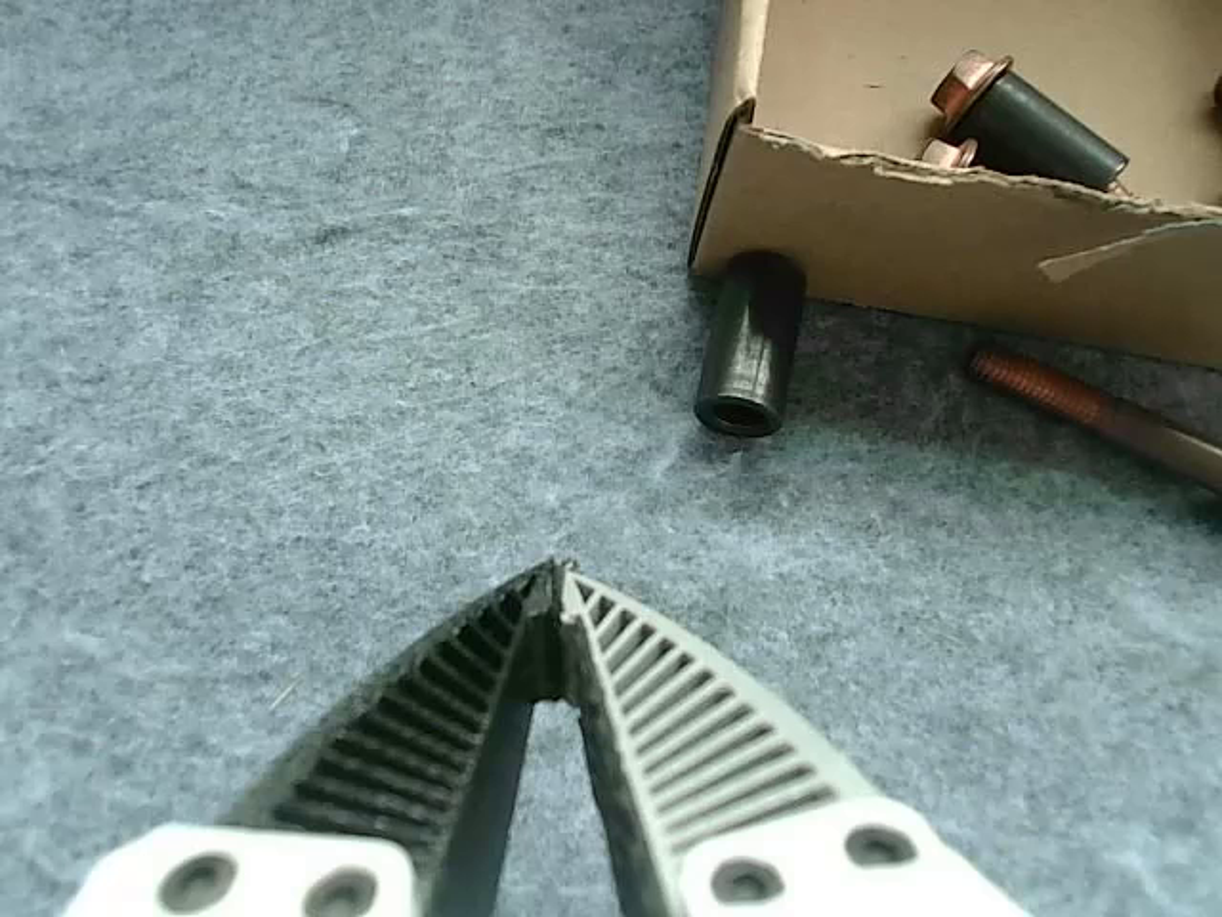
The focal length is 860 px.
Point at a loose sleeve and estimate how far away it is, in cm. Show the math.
Position in the image: (749, 346)
Edges: (734, 436), (769, 252)
Span in pixels = √((769 - 734)² + (436 - 252)²) = 187 px
Real span ≈ 3.9 cm
Depth = focal length · real span / span in pixels = 860 · 3.9 / 187 = 17.9 cm
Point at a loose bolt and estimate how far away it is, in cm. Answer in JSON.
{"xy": [1089, 405], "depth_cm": 17.7}
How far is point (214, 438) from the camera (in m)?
0.171
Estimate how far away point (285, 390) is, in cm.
17.6
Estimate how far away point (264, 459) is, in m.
0.170
